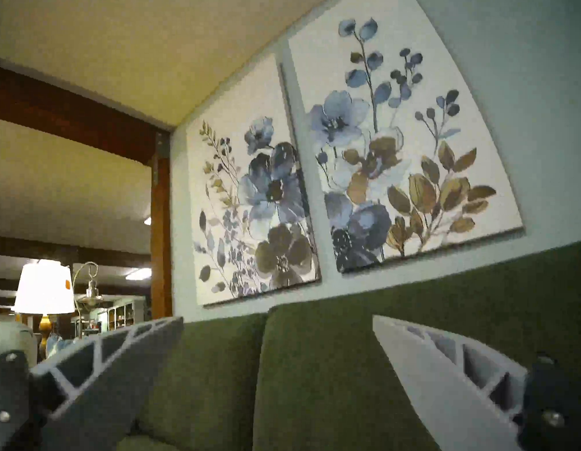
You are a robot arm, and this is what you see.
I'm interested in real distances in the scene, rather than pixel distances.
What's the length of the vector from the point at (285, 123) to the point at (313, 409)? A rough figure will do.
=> approx. 1.2m
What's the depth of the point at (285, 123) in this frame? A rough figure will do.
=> approx. 1.3m
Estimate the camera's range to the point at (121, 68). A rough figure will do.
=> approx. 1.6m
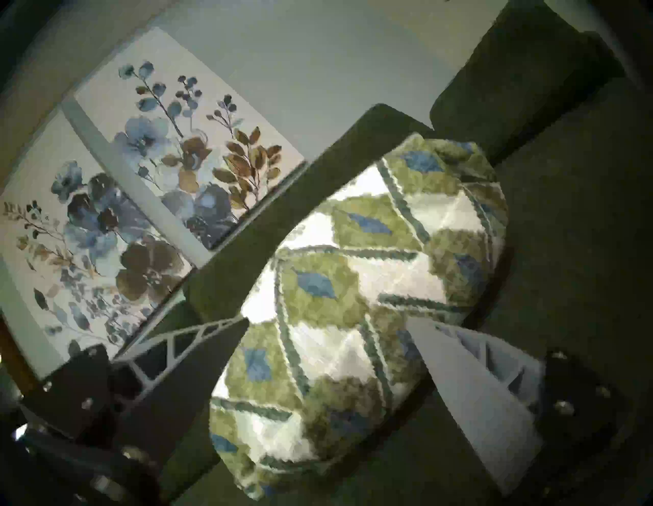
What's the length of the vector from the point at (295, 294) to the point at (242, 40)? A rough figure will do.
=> approx. 1.6m
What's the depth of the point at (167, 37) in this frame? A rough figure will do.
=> approx. 1.0m
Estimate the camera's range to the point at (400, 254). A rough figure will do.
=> approx. 0.2m
